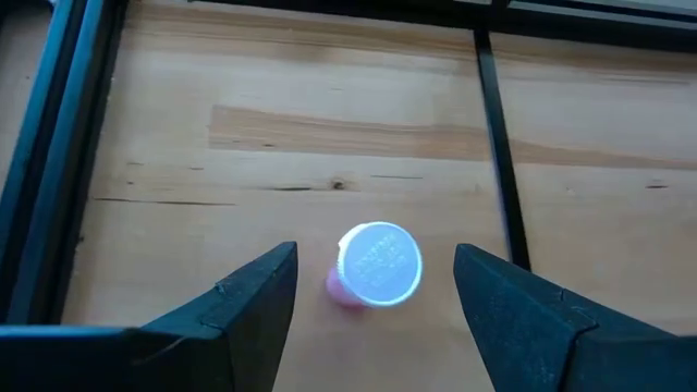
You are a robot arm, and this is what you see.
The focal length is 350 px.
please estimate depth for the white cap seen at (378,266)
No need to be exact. It's 11 centimetres away.
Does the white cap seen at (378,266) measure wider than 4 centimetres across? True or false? false
